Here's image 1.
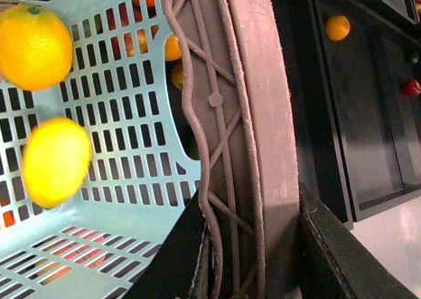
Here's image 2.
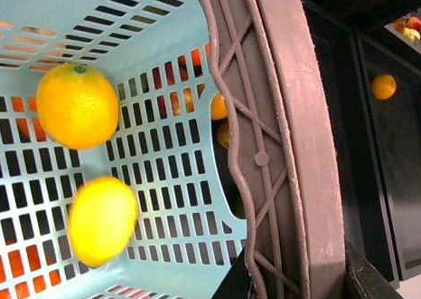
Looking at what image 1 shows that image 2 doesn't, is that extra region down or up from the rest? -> down
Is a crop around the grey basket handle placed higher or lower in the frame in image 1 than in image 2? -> higher
